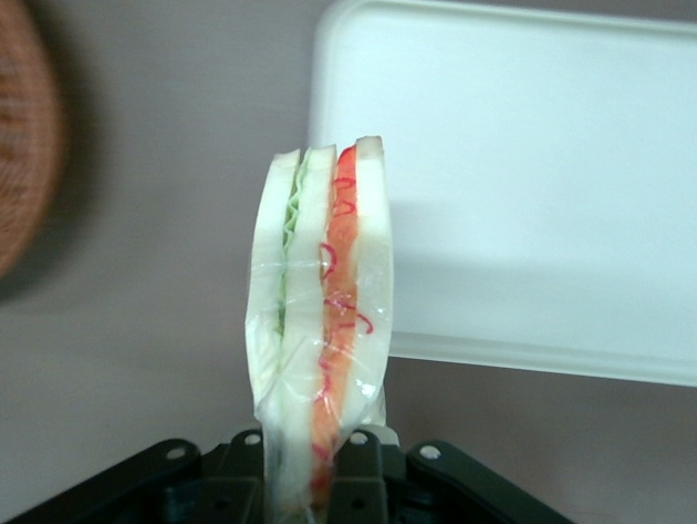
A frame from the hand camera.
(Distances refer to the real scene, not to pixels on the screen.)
Measured point to point, pixel (138, 111) and pixel (615, 295) are four hundred two millimetres apart.
Between pixel (123, 181) and pixel (376, 484), the one that comes first in depth is pixel (376, 484).
From the viewpoint of this photo, pixel (661, 117) is three hundred fourteen millimetres away.
